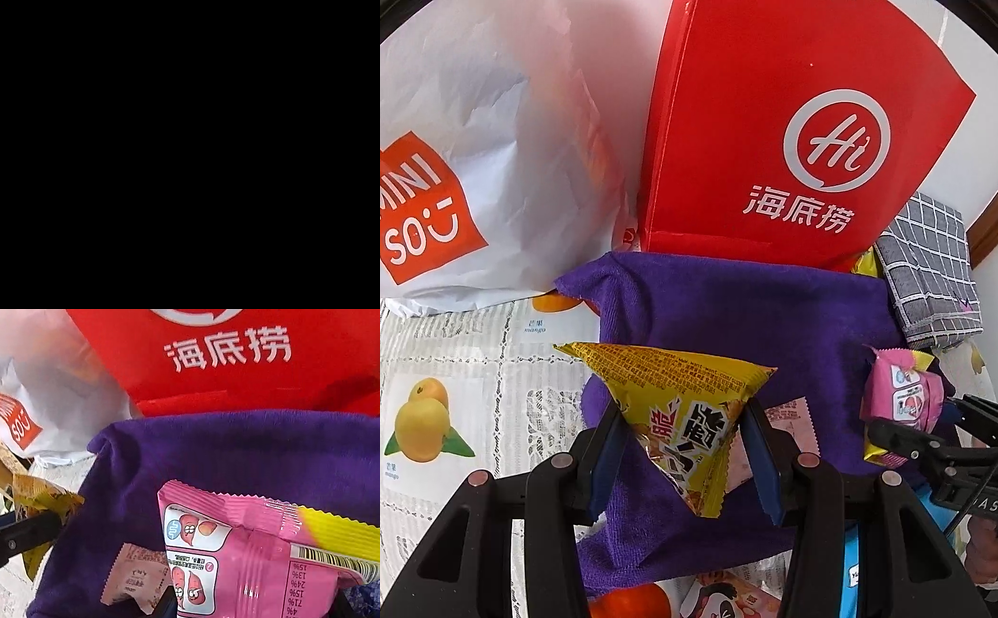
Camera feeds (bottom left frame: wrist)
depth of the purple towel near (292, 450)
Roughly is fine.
About 8 inches
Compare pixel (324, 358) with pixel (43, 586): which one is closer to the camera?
Pixel (324, 358)
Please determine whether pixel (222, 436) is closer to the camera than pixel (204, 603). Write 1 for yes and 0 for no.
0
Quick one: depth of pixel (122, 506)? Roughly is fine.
About 10 inches
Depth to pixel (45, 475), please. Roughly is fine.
About 15 inches
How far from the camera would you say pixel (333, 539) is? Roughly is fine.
About 3 inches
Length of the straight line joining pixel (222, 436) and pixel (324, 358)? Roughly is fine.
About 4 inches
